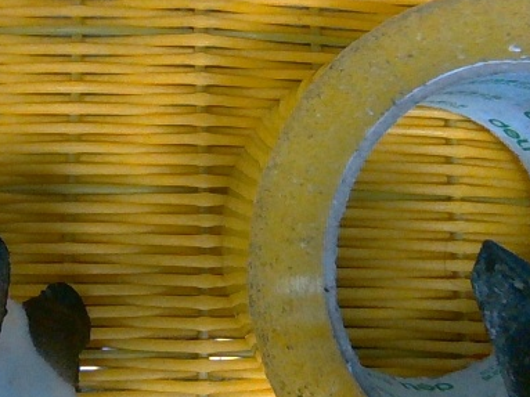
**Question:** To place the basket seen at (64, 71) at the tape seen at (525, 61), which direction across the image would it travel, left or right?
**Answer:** right

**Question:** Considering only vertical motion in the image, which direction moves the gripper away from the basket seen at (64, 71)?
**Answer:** down

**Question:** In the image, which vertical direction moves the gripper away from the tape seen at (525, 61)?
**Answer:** down

